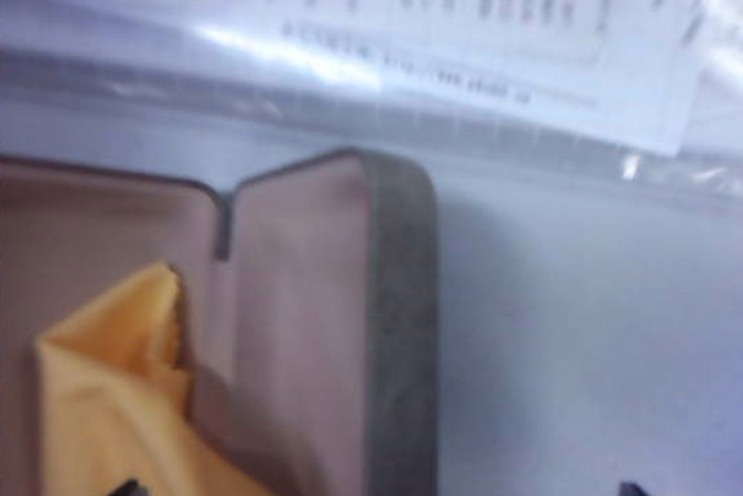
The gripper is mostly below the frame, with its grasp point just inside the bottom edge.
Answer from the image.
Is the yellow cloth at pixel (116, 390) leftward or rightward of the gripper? Left
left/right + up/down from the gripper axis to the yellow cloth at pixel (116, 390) Left 67 mm and down 21 mm
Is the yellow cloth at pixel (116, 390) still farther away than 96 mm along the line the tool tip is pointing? No
